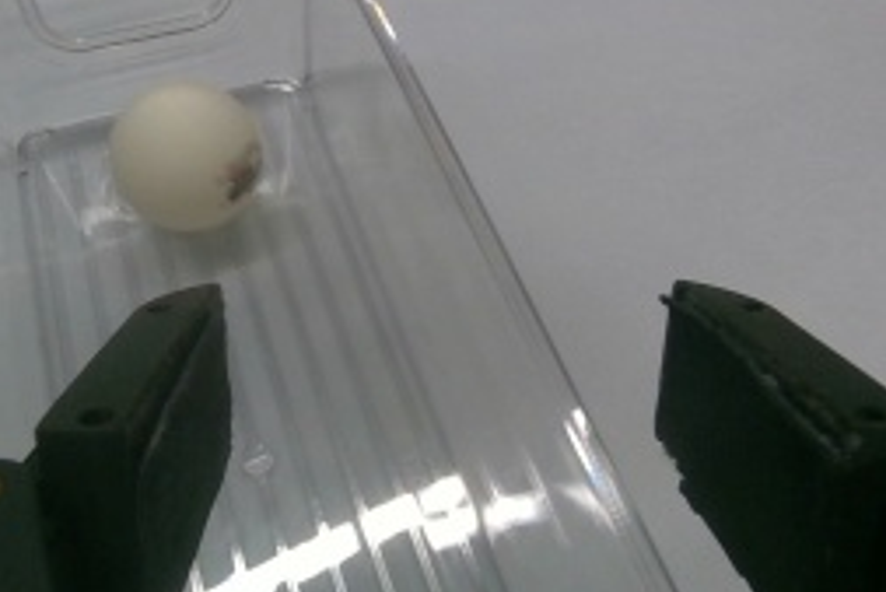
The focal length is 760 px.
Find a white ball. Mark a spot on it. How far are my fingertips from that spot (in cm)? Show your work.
Where the fingertips would meet: pixel (436, 341), depth ≈ 11.4 cm
White ball: pixel (187, 155), depth ≈ 19.7 cm
Ahead = object depth − fingertip depth = 19.7 − 11.4 = 8.3 cm
Right of the fingertips ≈ -5.7 cm
Down from the fingertips ≈ -4.3 cm
Total distance = √(ahead² + right² + down²) = √(8.3² + (-5.7)² + (-4.3)²) = 10.9 cm
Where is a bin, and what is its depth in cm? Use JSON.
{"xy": [471, 260], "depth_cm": 22.0}
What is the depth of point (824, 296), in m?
0.22
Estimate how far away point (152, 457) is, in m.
0.07
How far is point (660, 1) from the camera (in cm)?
28.0
